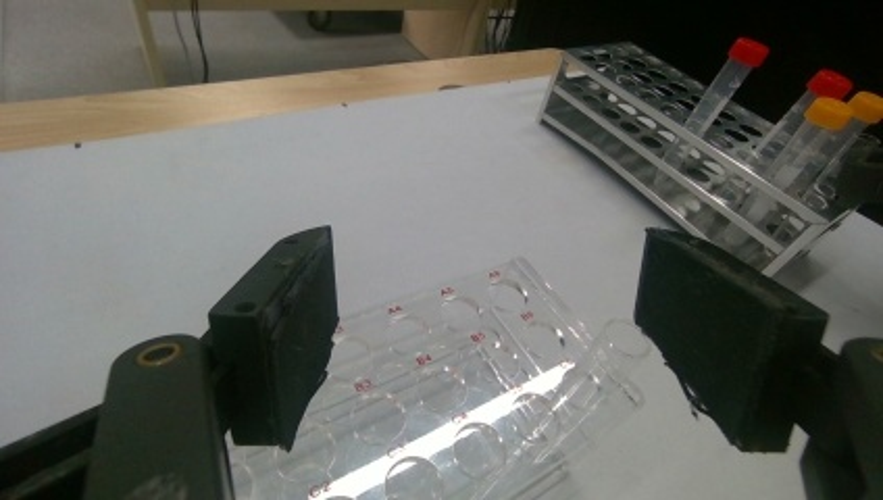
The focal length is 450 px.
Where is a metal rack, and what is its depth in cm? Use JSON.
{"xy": [621, 98], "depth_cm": 36.9}
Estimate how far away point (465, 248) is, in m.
0.307
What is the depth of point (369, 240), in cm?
29.6
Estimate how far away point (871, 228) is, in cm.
43.1
